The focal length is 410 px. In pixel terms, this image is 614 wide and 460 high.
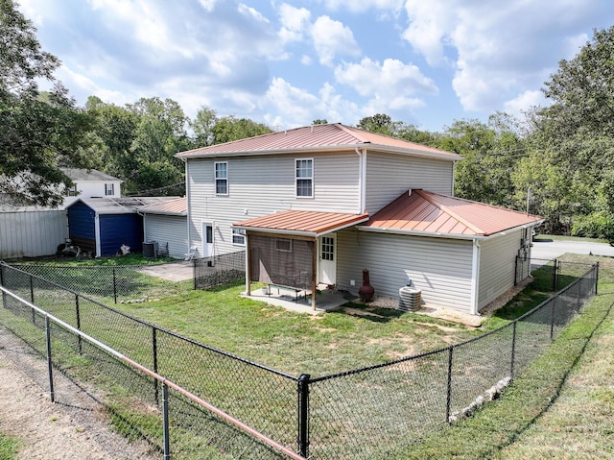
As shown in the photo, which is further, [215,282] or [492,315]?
[215,282]

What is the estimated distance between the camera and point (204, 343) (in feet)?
27.5

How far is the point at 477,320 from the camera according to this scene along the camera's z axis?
34.1ft

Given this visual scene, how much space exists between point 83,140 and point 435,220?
15.5m

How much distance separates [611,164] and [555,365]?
53.0 feet

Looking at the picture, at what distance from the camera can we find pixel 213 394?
19.1 feet

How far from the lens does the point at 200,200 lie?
58.5ft

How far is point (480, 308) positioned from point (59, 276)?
562 inches

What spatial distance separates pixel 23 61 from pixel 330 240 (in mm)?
14655

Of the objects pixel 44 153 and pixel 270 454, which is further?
pixel 44 153

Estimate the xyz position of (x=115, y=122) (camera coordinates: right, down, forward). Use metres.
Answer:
(-19.23, -10.80, 41.47)

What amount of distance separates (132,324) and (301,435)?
6630 millimetres

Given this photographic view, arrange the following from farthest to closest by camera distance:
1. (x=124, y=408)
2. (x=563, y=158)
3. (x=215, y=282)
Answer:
(x=563, y=158), (x=215, y=282), (x=124, y=408)

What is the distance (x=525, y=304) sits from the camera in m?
12.0

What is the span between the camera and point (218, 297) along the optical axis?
12.7 metres

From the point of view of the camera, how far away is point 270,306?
11672 millimetres

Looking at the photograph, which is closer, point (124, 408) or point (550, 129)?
point (124, 408)

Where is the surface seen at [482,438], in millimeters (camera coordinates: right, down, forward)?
(2050, 2437, 4832)

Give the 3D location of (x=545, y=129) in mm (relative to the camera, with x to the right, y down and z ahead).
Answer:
(17789, -7517, 30797)

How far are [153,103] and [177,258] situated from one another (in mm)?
43096

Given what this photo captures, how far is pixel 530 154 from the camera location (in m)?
31.5

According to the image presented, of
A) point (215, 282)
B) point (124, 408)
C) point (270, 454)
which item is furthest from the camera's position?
point (215, 282)

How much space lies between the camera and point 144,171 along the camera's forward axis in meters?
39.8
